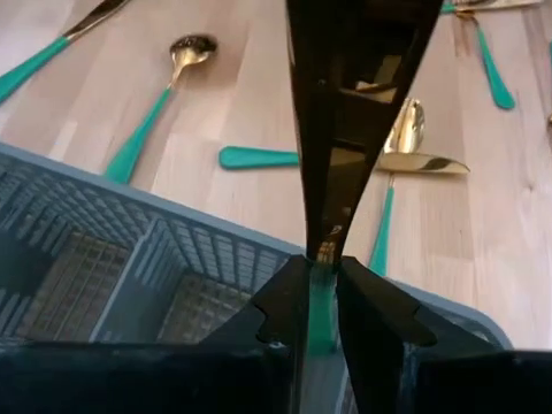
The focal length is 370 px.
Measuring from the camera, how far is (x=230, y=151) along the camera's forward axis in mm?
337

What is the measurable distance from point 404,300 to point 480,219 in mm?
307

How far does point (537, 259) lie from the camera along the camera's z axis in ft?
1.06

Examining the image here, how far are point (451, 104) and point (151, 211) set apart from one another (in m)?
0.34

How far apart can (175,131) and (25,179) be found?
161 millimetres

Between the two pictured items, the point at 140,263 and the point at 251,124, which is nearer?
the point at 140,263

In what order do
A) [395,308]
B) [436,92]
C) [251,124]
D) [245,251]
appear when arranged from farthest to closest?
[436,92] > [251,124] > [245,251] > [395,308]

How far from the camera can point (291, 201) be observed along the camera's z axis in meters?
0.33

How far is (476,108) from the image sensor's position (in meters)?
0.39

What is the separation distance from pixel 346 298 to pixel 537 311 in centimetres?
30.1

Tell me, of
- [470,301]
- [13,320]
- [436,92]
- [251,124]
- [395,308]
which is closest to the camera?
[395,308]

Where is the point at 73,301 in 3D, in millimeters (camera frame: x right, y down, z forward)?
(-146, 68, 265)

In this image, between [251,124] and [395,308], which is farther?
[251,124]

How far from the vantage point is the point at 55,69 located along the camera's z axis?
0.36 metres

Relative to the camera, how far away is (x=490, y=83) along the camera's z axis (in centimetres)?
40.9

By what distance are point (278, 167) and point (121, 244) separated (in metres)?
0.15

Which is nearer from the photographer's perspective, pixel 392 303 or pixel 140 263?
pixel 392 303

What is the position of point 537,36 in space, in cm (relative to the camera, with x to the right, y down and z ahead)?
(32.2, -21.0, 45.5)

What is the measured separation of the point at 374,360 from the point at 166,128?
0.32m

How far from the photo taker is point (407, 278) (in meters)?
0.30

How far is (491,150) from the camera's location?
37.1 centimetres

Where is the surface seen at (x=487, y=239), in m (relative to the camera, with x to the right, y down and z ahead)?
(0.187, 0.029, 0.327)

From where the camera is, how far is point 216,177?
0.33 meters
